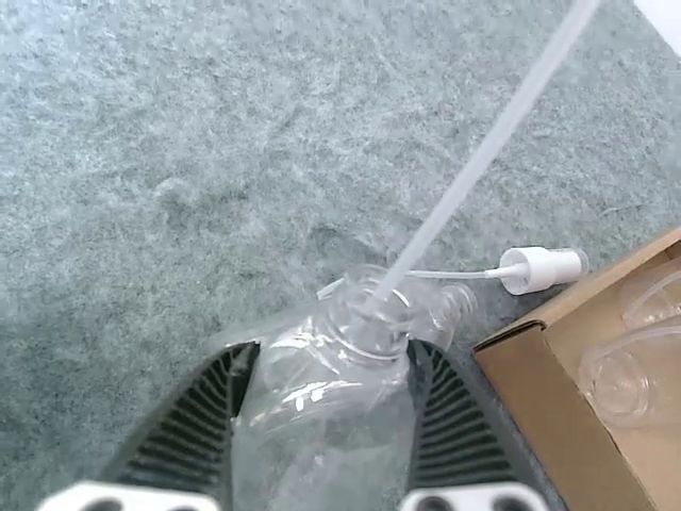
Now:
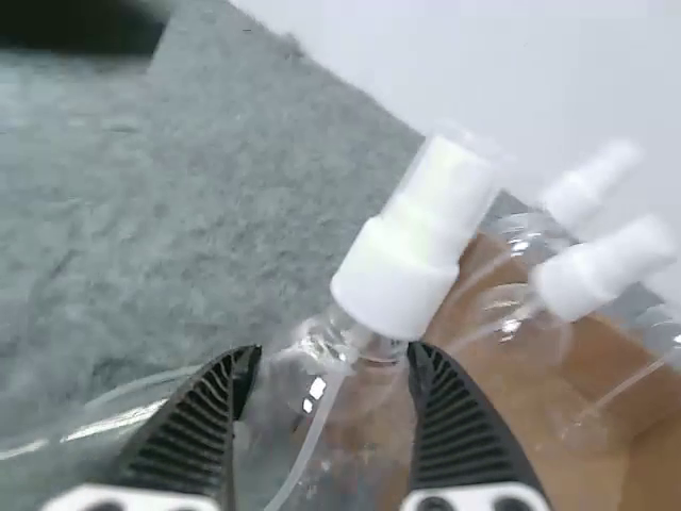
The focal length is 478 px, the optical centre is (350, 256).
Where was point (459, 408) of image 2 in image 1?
on the gripper
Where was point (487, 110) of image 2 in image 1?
out of view
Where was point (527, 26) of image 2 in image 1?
out of view
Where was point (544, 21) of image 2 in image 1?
out of view
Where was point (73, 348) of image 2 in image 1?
[295, 207]
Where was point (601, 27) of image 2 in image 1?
out of view
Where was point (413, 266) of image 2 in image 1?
moved
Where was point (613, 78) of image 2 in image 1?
out of view
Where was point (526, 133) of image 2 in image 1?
out of view
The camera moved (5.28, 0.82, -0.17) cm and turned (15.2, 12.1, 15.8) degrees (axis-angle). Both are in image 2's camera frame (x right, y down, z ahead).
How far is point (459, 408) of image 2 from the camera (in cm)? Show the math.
Same point in image 1: it moves with the camera, so can't triangulate
Depth by eye ≈ 9.7 cm
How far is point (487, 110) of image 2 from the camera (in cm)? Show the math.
Same point in image 1: out of view, so can't triangulate
Depth by eye ≈ 41.8 cm
